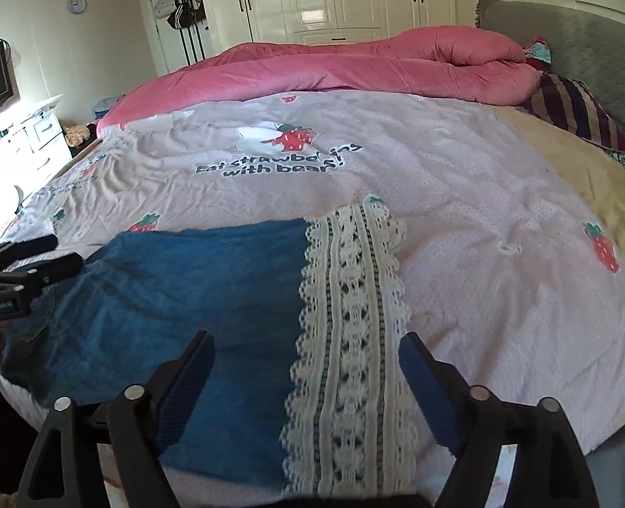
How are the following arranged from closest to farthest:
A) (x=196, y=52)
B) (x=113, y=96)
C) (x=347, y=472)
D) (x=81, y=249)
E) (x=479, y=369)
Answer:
(x=347, y=472) < (x=479, y=369) < (x=81, y=249) < (x=113, y=96) < (x=196, y=52)

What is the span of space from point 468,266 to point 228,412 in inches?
8.12

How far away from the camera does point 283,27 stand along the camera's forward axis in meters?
1.964

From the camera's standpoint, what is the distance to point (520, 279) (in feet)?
0.593

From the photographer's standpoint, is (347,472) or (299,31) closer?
(347,472)

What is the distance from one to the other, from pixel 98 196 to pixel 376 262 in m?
0.528

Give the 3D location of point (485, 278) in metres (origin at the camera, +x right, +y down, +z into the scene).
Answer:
(0.138, 0.018, 0.191)

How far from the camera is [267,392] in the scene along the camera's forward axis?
146 millimetres

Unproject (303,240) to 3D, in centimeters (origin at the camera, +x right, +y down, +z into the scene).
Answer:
(-0.7, -1.1, 21.7)

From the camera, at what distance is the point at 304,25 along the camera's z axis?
1947mm

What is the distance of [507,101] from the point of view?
2.048 feet

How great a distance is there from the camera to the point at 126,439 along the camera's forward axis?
4.5cm

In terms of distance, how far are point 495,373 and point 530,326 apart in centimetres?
4.6

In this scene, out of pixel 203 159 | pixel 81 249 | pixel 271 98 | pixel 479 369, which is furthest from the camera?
pixel 271 98

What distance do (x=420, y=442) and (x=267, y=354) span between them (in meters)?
0.106

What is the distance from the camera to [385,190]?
11.31 inches

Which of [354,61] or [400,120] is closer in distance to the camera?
[400,120]

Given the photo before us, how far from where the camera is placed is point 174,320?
0.646 feet

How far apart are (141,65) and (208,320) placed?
11.737ft

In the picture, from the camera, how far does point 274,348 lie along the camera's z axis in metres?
0.164

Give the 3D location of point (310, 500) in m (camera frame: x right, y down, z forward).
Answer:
(0.000, 0.124, 0.099)

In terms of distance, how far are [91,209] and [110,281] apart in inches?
10.85

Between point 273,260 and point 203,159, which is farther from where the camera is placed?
point 203,159
